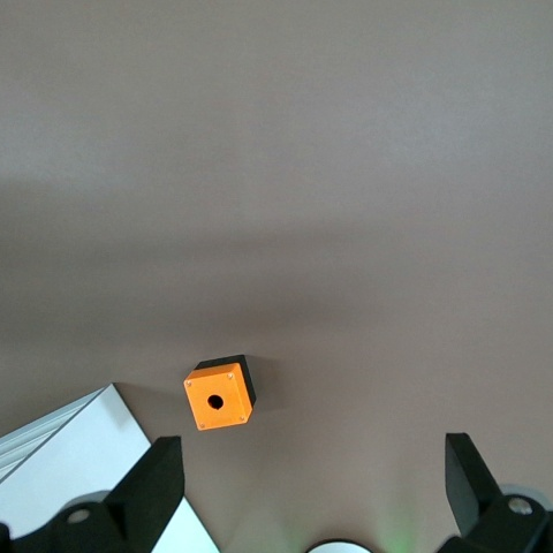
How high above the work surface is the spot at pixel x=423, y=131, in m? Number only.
0.000
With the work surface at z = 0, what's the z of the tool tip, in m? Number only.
0.462
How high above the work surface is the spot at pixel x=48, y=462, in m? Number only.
0.174
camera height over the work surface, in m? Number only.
0.607
